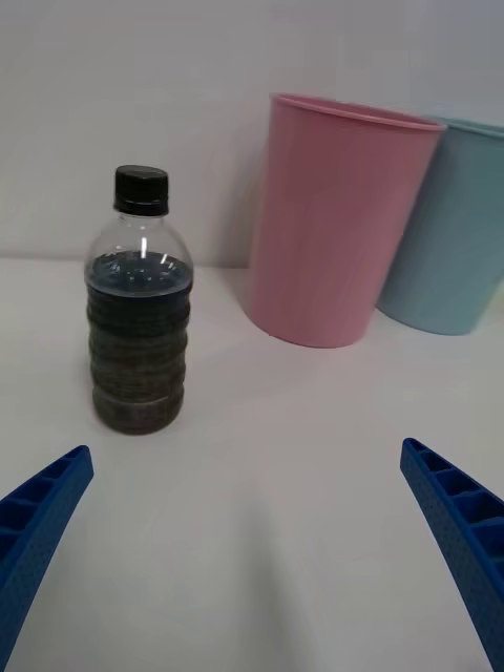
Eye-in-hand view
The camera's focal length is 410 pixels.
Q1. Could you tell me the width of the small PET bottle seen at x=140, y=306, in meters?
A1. 0.064 meters

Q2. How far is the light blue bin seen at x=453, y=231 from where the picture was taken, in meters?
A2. 0.433 meters

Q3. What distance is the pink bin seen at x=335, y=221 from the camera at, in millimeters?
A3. 362 millimeters

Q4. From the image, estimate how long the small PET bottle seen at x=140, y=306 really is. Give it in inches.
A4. 7.1 inches

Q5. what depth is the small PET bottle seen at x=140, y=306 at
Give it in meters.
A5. 0.244 meters

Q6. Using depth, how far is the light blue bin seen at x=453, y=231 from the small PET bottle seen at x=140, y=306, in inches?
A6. 13.8 inches

